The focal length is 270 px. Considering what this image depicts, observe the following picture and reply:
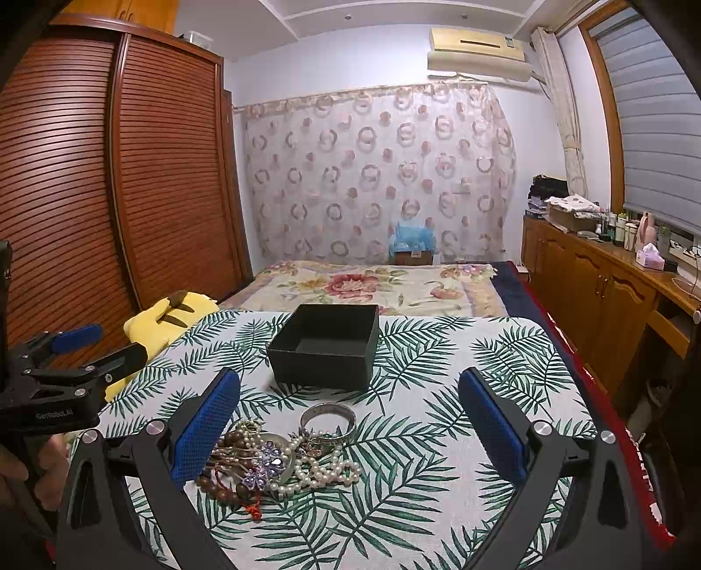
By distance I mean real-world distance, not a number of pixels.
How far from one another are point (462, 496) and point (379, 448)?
0.100 metres

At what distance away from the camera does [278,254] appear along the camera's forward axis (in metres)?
2.440

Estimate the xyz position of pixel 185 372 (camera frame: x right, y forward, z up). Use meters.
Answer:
(-0.267, 0.371, -0.125)

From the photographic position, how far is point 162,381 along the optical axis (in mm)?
350

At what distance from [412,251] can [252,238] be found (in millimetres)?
1482

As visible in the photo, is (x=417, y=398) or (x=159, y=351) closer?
(x=417, y=398)

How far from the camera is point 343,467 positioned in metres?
0.220

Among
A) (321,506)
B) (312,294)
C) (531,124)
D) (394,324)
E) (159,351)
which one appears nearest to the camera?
(321,506)

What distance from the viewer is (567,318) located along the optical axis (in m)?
1.270

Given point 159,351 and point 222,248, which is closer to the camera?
point 159,351

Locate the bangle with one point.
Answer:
(327, 419)

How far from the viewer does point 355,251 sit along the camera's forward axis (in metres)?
2.301

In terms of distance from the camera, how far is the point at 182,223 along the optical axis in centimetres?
101.0

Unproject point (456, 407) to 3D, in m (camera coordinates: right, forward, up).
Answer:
(0.123, 0.275, -0.129)

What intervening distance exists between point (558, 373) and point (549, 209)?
1.756m

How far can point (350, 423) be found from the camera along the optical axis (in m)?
0.277

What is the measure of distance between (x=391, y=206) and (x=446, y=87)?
1161mm

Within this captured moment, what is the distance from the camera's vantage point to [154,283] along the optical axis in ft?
2.847
